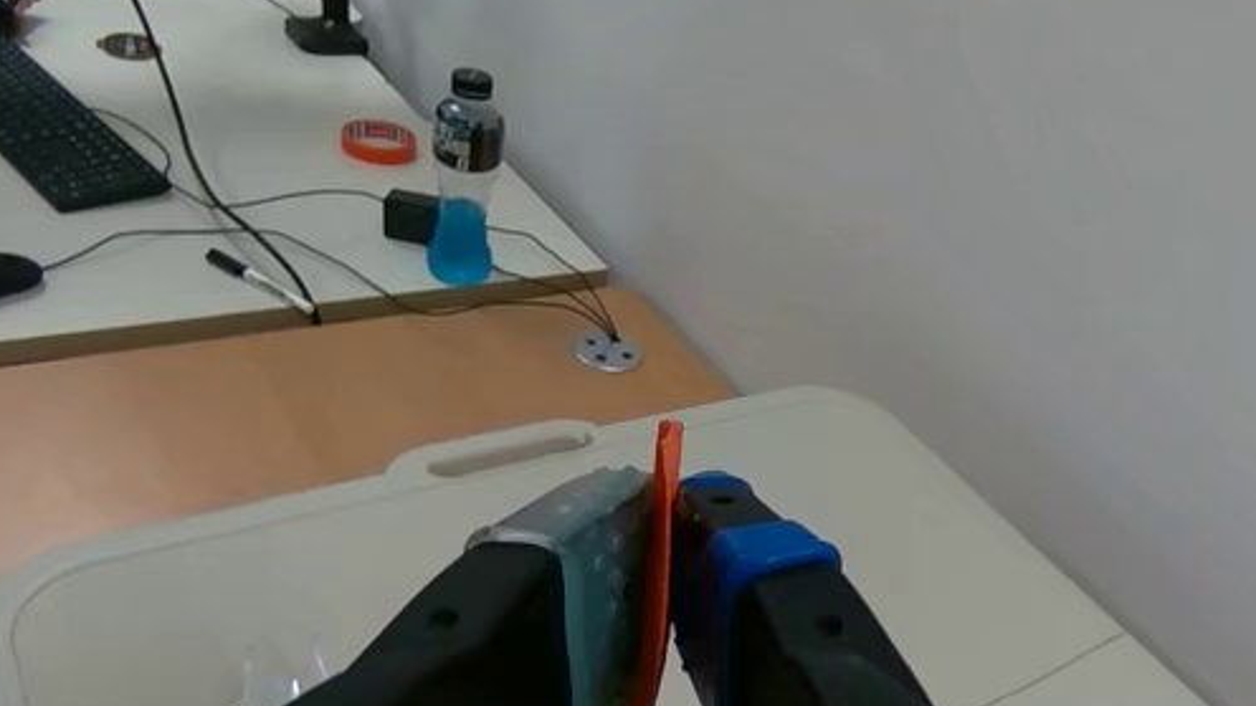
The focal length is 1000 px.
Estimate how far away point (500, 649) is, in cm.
8.8
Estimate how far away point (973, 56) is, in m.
0.726
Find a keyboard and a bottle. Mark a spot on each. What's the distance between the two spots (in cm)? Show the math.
Keyboard: at (24, 112), depth ≈ 108.3 cm
Bottle: at (469, 125), depth ≈ 96.4 cm
Difference in the image plane ≈ 53.6 cm
Depth difference = 108.3 − 96.4 = 11.9 cm
Straight-line distance = √(difference in the image plane² + depth difference²) = √(53.6² + 11.9²) = 54.9 cm
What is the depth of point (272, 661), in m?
0.441
